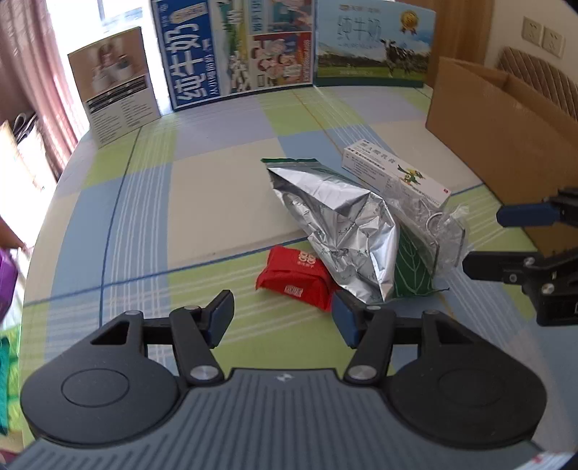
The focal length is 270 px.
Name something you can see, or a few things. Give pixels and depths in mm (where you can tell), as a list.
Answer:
- red packet (294, 277): 197 mm
- chair (538, 83)
- white ointment box (396, 175): 259 mm
- open cardboard box (506, 134): 228 mm

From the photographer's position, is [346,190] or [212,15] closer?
[346,190]

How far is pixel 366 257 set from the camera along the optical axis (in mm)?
188

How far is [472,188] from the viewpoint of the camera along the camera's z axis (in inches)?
11.30

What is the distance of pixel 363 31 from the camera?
15.78 inches

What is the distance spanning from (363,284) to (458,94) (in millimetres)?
312

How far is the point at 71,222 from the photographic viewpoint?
0.26 m

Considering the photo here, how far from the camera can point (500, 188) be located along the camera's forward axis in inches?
10.43

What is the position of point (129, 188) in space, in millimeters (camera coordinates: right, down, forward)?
(-196, -53, 299)

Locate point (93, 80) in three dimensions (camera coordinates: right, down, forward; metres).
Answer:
(-0.296, -0.233, 0.292)

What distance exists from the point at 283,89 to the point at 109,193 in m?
0.37

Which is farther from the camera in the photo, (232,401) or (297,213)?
(297,213)

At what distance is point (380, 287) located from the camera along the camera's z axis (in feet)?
0.54

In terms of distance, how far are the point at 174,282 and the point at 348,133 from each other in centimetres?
30.0

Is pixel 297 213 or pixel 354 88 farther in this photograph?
pixel 354 88

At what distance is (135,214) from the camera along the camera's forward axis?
0.27 m

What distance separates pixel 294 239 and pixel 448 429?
0.21 meters

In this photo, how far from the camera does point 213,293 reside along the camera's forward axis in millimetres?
210
